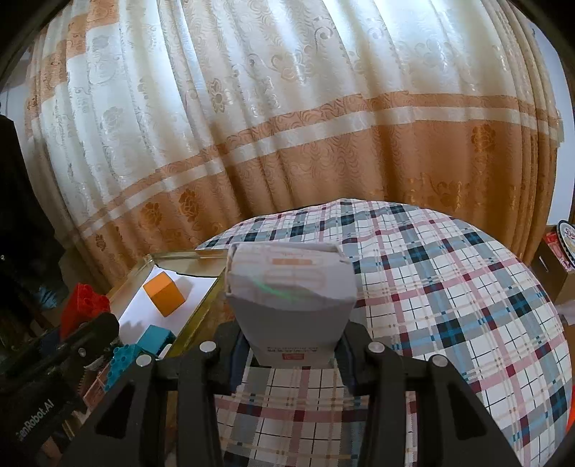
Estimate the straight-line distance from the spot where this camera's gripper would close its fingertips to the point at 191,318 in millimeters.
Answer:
97

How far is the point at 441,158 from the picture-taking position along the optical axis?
400mm

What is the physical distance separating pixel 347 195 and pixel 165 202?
536mm

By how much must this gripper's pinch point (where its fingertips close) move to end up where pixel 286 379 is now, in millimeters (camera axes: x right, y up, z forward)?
(-4, -70, 27)

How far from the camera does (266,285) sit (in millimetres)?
66

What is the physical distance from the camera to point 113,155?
44.8 centimetres

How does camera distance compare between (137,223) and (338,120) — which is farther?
(137,223)

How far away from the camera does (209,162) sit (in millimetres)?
443

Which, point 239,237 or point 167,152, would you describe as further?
point 167,152

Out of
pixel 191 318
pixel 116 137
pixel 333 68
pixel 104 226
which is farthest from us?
pixel 104 226

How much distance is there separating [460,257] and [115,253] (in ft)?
3.474

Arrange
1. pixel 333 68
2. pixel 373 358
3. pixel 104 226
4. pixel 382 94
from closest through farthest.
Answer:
pixel 373 358
pixel 333 68
pixel 382 94
pixel 104 226

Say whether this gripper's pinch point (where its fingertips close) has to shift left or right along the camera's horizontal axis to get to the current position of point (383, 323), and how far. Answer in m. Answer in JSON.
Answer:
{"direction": "right", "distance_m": 0.081}

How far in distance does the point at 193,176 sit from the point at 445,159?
24.92 inches

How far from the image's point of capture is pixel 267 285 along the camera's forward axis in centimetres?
6.6

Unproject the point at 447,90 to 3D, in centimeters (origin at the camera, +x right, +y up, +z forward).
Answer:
(34.0, 33.8, 29.0)

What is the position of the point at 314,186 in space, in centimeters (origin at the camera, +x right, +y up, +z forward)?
(4.9, 12.1, 42.8)

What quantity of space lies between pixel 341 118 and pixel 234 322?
1.215ft

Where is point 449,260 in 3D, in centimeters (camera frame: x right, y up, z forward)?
(17.2, -1.4, 19.5)

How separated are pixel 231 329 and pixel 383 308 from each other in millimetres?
151

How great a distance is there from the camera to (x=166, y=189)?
467 millimetres

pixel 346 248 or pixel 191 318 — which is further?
pixel 346 248

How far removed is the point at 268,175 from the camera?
0.444 metres

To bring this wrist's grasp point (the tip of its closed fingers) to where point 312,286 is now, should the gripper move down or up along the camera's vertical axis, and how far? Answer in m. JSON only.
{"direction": "up", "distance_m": 0.025}

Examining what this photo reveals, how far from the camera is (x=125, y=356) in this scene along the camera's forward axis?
14.5 cm

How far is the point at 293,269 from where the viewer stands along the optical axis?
0.225 feet

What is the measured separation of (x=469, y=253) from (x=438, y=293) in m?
0.072
